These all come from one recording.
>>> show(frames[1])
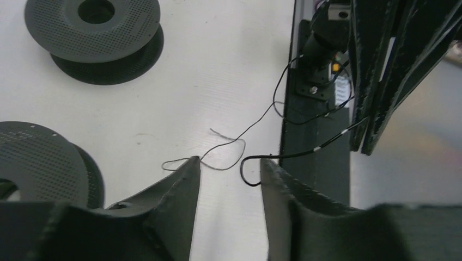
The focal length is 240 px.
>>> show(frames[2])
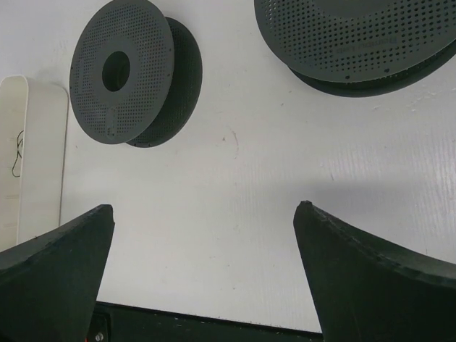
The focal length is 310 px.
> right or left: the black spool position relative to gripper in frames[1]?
Left
